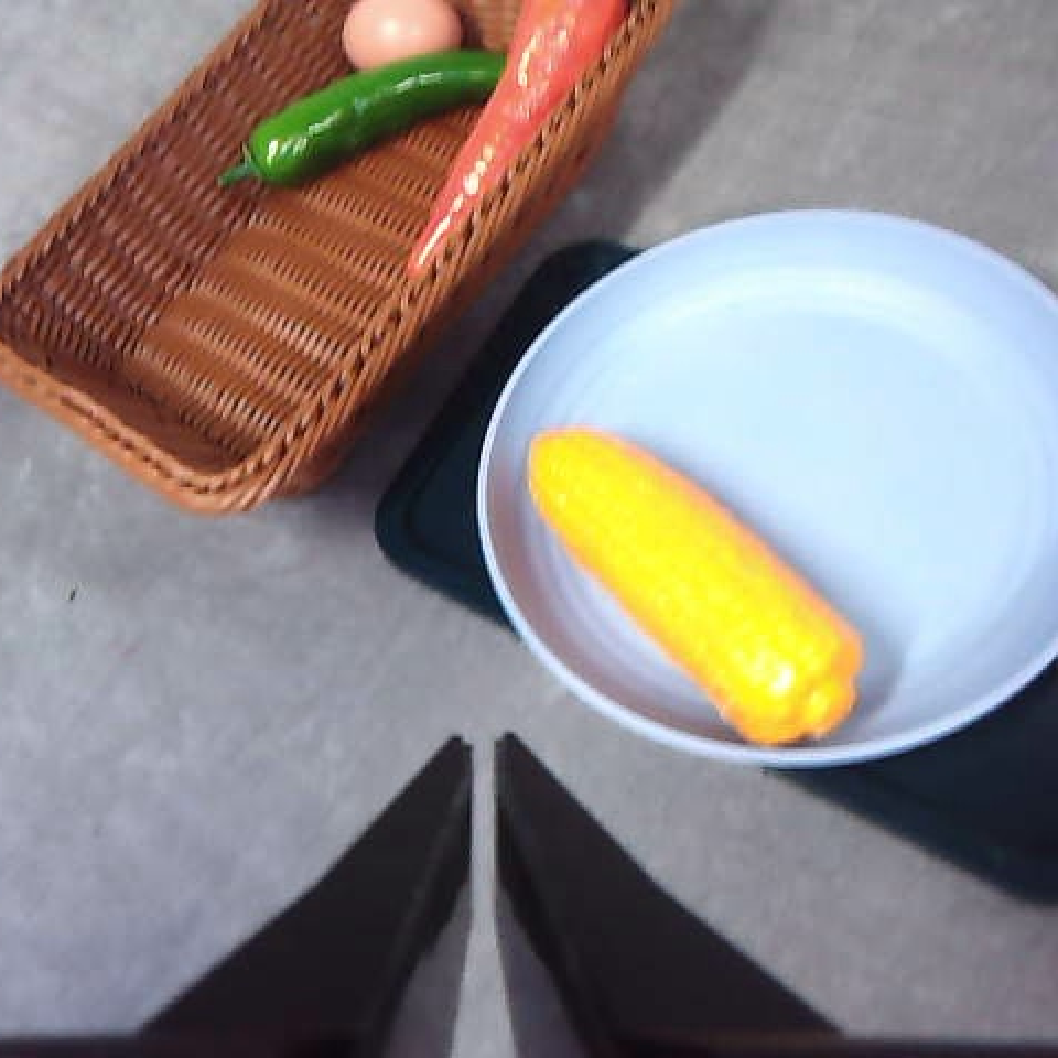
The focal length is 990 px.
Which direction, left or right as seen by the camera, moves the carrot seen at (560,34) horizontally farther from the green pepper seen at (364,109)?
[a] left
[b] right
b
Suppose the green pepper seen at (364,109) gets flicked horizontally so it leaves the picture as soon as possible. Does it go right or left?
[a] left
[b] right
a
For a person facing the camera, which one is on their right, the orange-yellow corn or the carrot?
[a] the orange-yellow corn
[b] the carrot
b
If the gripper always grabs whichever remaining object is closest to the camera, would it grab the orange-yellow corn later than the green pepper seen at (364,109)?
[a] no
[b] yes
a
